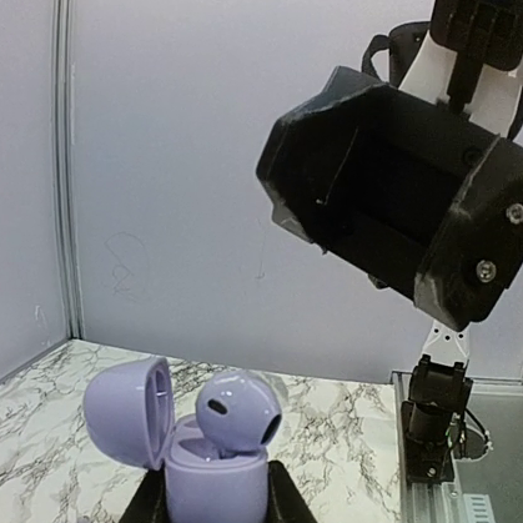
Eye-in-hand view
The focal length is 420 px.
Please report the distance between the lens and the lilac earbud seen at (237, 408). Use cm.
7.8 cm

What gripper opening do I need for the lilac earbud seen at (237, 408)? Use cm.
1.6 cm

